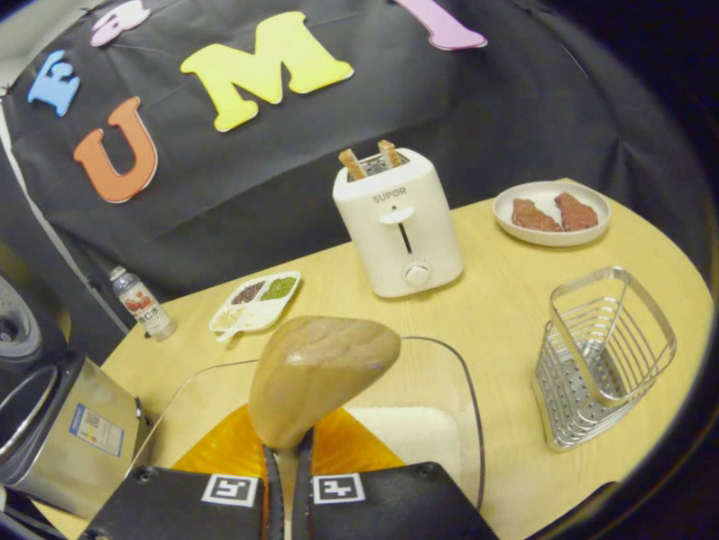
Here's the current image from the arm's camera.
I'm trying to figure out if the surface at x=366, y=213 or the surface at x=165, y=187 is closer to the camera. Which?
The surface at x=366, y=213
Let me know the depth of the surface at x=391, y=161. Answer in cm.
35.0 cm
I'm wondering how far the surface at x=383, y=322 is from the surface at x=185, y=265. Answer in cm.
60.0 cm
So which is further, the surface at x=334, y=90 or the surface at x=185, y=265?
The surface at x=185, y=265
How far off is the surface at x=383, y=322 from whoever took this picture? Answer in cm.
34.1 cm
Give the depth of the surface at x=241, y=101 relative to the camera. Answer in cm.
50.6 cm
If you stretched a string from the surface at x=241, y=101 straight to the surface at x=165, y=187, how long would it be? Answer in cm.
31.0 cm
